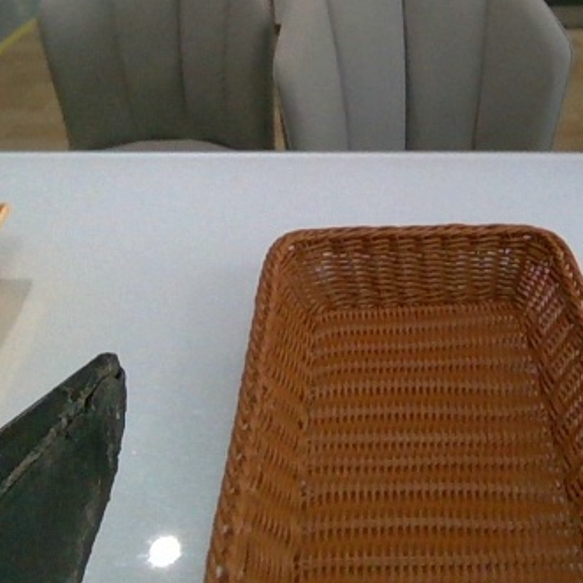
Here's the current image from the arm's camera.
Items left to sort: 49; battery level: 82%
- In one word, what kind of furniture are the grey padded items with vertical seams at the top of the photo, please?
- Chairs
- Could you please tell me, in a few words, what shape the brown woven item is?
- Rectangular with rounded corners
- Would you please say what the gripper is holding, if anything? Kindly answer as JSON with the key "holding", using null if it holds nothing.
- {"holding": null}
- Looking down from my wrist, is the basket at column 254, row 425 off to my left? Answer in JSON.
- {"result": true}
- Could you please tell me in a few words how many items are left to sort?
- 49 items
